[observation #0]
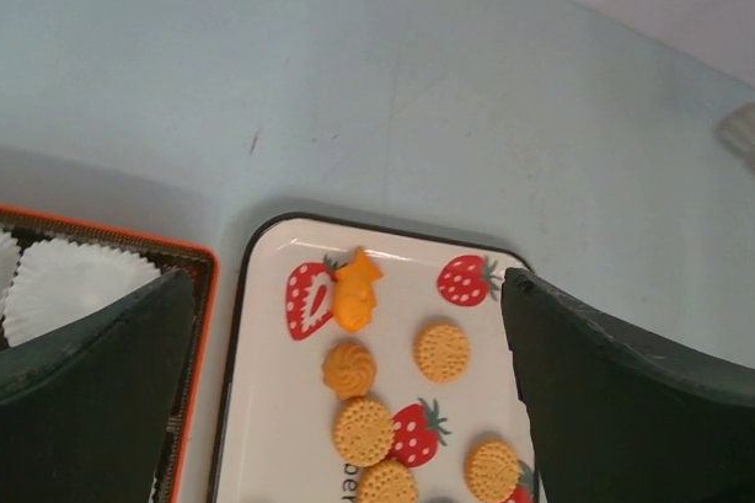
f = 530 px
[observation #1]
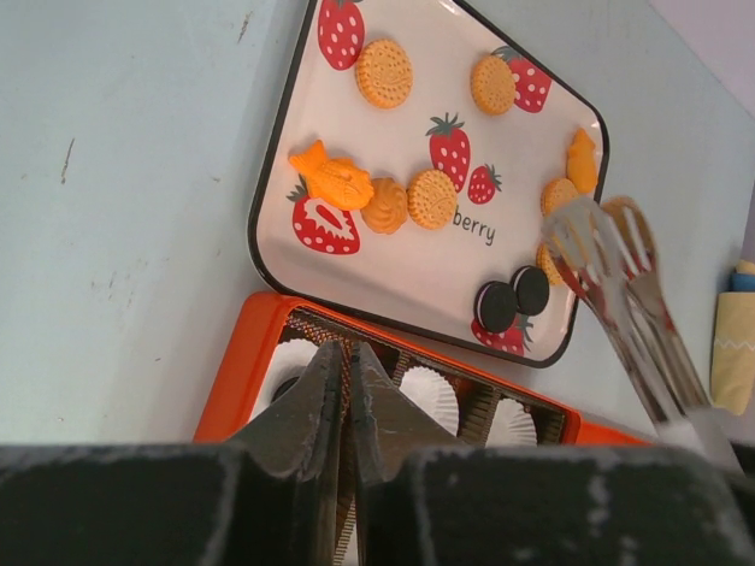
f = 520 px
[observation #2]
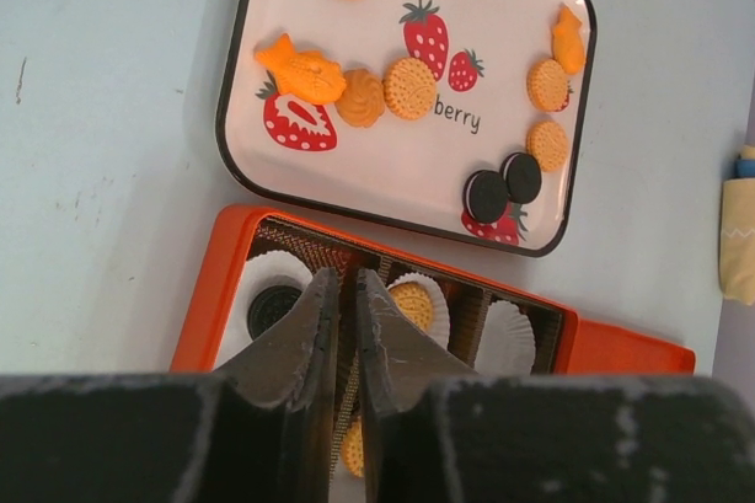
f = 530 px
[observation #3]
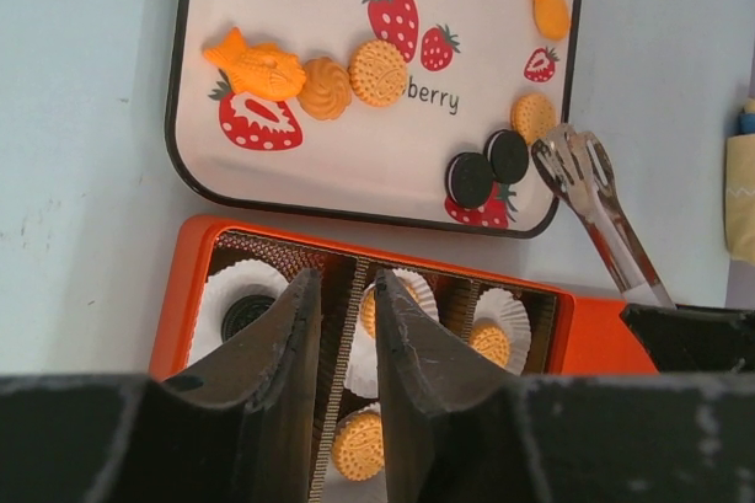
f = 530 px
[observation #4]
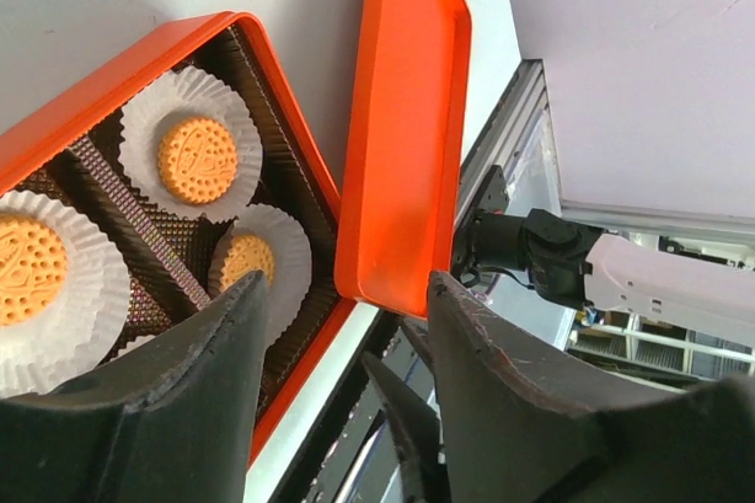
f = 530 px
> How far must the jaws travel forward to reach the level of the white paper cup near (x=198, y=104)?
15.3 cm
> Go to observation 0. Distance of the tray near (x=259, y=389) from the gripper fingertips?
25.6 cm
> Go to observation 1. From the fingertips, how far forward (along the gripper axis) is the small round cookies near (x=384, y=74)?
28.0 cm
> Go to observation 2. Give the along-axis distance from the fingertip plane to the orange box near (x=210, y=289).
8.4 cm
